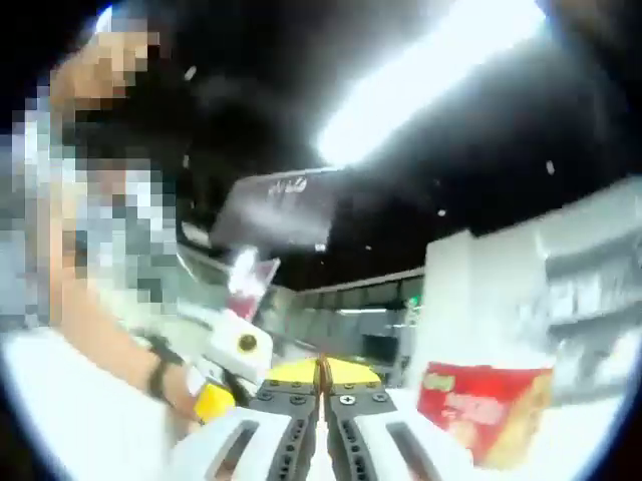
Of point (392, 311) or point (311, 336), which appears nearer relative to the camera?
point (392, 311)

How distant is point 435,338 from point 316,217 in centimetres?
227.6

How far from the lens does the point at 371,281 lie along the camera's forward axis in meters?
4.355

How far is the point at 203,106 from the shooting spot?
1.553m

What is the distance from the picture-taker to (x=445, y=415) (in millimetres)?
226

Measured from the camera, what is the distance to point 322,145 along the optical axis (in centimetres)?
189.3

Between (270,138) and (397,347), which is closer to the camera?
(270,138)

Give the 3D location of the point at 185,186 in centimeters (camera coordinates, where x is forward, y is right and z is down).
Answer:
(283.3, -225.6, -120.6)

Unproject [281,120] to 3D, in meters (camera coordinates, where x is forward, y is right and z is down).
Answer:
(1.695, -0.387, -1.335)

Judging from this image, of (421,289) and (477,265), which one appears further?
(421,289)

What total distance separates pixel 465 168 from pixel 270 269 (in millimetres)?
2074

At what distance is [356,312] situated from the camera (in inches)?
176.64

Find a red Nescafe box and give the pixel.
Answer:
(479,406)

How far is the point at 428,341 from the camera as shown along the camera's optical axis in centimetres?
220.0

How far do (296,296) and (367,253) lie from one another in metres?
2.868

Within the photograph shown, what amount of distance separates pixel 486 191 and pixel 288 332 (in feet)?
16.878

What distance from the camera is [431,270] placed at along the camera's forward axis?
8.577 ft

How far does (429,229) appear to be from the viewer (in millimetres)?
2598
